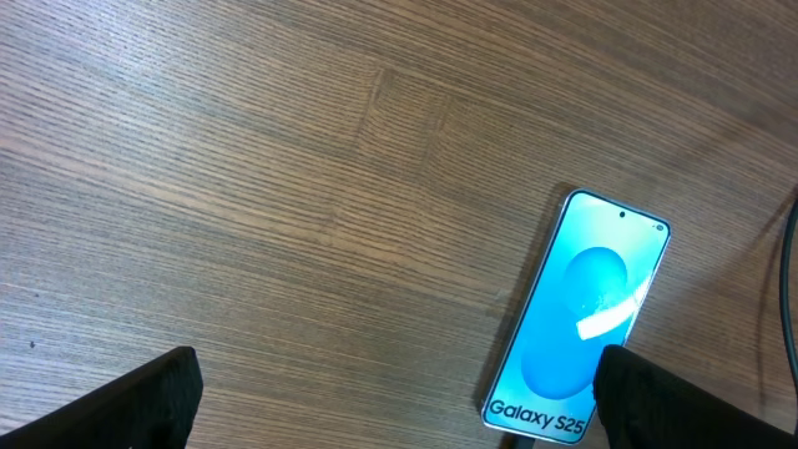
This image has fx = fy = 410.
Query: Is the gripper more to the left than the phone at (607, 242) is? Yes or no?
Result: Yes
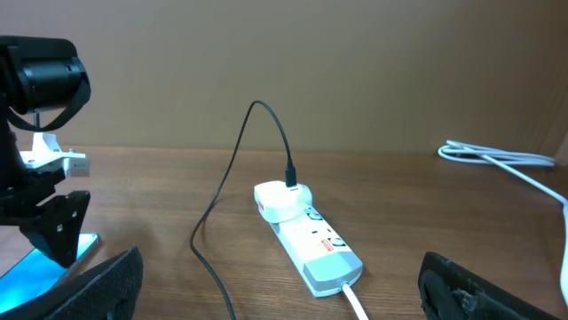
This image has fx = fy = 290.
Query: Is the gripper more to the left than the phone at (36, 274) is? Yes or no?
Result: No
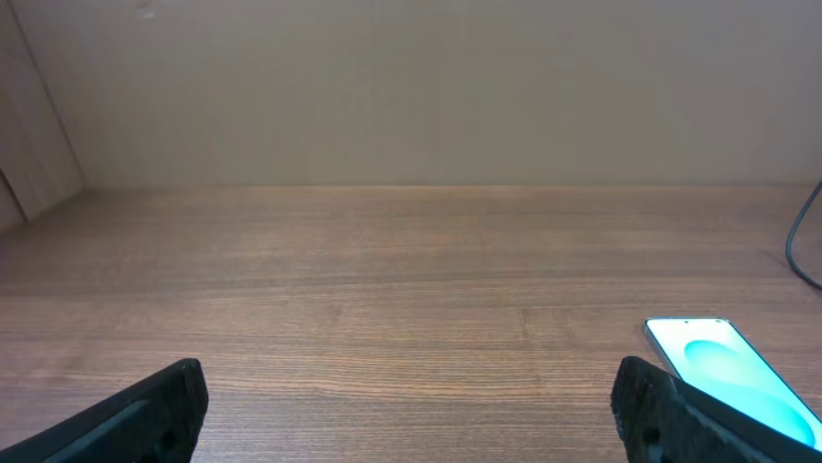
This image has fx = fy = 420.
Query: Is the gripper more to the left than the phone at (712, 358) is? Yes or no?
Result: Yes
